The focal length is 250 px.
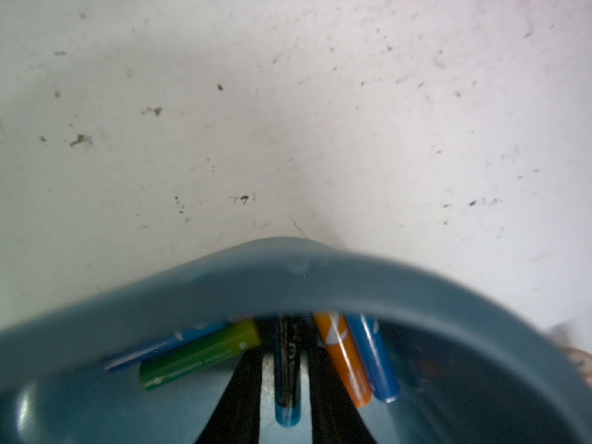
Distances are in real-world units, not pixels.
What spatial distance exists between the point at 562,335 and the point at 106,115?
0.191m

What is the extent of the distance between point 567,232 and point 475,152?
50 millimetres

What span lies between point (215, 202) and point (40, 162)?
5.8 centimetres

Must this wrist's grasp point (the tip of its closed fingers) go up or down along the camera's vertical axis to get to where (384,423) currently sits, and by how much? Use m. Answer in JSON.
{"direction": "down", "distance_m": 0.027}

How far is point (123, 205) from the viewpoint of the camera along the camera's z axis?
0.277 ft

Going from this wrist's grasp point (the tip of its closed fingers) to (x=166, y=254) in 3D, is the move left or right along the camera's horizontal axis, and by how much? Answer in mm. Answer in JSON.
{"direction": "left", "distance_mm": 44}

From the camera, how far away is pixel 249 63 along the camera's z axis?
0.081 m

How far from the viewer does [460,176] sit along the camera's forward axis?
0.304 ft

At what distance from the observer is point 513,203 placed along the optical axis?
0.315ft

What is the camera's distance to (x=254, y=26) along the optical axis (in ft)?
0.260

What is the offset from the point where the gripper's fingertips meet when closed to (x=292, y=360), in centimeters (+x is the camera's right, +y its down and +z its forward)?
(0.2, -0.4, -0.8)

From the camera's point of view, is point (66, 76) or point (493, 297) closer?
point (66, 76)

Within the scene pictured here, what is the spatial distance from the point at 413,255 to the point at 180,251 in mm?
87

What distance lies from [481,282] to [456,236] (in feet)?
0.069

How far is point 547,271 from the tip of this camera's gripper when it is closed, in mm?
107

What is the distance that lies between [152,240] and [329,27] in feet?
0.298

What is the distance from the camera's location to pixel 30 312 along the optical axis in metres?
0.087

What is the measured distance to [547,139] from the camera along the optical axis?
3.67 inches

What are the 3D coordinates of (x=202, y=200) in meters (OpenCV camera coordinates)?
(-0.033, -0.007, 0.086)

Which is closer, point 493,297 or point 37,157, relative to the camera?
point 37,157

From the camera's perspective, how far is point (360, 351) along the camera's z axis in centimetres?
8.6

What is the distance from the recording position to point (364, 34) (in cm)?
8.2

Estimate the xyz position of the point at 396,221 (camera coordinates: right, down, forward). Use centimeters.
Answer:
(3.7, 0.0, 9.3)

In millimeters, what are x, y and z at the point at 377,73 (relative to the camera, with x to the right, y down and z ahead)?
(28, -47, 85)
